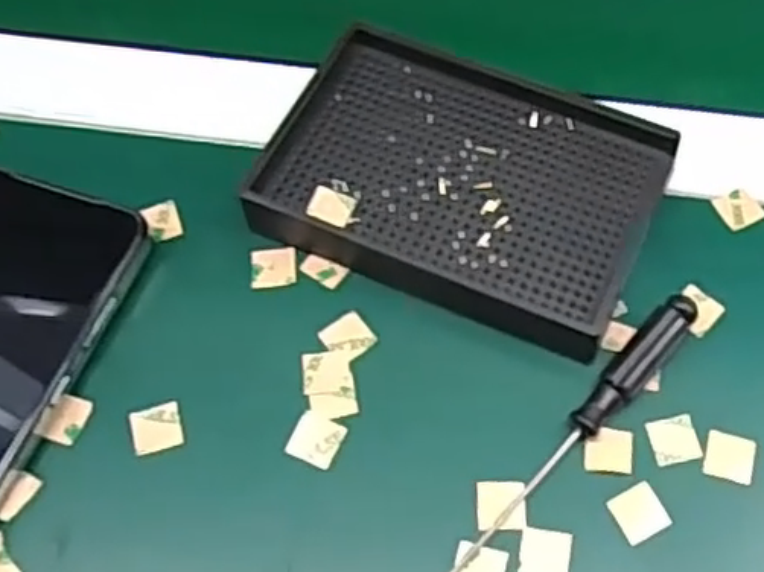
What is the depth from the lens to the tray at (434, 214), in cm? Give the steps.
Edges: (288, 112), (639, 252)
Physical size across the view ≈ 14.0 cm
Size in pixels = √((639 − 288)² + (252 − 112)²) = 378 px
Focal length ≈ 960 px
Distance from the camera = focal length × physical size / size in pixels = 960 × 14.0 / 378 = 35.6 cm
